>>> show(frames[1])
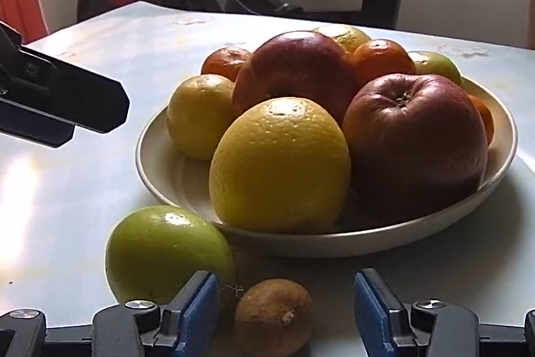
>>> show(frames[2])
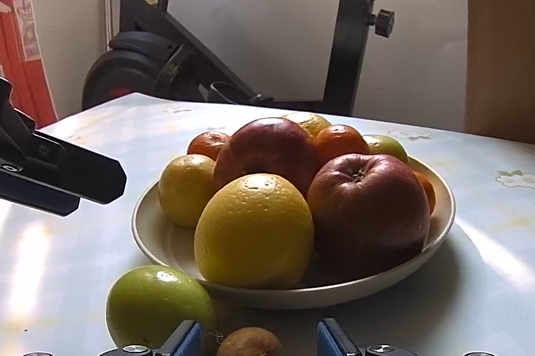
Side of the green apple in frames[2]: left.
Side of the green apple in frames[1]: left.
